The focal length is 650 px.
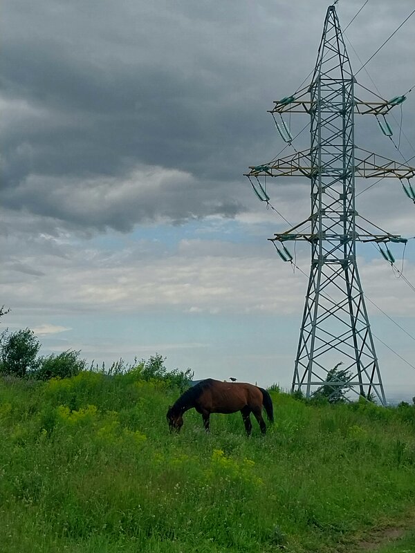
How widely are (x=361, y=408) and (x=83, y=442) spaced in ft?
41.2

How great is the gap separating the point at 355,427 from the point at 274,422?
206cm

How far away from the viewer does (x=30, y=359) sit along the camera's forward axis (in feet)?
68.0

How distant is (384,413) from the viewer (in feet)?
69.4

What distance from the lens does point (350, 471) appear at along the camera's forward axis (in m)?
12.0

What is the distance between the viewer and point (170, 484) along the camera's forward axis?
8930 mm

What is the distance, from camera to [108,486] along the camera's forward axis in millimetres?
8422

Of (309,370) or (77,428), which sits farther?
(309,370)

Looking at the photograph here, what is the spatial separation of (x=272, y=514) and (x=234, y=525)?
2.63 ft

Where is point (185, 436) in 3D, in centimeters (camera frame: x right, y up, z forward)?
(-45, -320, 1307)

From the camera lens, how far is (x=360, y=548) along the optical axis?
856 centimetres

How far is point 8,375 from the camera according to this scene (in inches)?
746

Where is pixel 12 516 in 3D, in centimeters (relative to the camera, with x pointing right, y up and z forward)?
(-229, -281, 765)

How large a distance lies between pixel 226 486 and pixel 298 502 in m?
1.08

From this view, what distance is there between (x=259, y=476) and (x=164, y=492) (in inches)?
96.8

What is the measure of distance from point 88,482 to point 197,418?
786 cm

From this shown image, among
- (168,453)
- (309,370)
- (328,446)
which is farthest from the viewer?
(309,370)

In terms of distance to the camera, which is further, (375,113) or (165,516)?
(375,113)

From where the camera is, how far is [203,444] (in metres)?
12.6

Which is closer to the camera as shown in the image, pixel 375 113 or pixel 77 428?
pixel 77 428

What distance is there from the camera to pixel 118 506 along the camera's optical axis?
26.6ft

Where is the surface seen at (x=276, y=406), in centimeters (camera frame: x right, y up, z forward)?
(198, -375, 1881)

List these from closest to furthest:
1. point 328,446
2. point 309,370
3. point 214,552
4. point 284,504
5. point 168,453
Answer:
point 214,552, point 284,504, point 168,453, point 328,446, point 309,370
